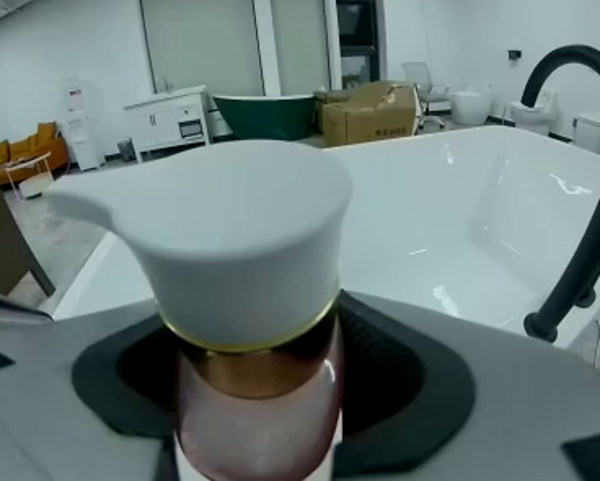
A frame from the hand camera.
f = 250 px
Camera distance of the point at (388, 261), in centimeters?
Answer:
97.4 centimeters.
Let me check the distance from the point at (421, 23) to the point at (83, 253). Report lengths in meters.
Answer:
4.731 meters.
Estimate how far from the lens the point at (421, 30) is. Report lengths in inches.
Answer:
103.8 inches.
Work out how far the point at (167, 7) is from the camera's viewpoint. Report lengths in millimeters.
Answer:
1977 millimeters.
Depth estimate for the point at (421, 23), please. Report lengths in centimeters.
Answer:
257.9 centimeters.
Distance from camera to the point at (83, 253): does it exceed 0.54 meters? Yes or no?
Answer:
Yes.
